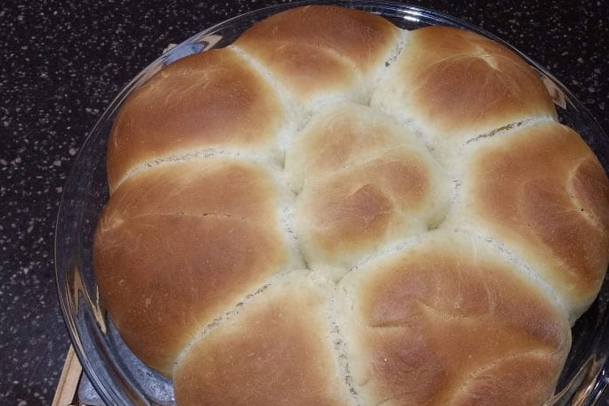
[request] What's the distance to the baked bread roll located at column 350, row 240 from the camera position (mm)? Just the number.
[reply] 329
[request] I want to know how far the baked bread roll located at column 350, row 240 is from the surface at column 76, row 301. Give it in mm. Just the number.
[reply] 147
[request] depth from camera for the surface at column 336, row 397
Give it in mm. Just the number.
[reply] 319
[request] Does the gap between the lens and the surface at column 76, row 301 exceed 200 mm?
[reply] yes
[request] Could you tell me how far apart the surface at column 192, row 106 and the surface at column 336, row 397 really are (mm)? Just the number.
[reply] 147
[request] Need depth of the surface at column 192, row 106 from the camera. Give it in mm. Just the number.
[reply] 364
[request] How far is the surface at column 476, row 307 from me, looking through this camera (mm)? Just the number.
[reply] 321
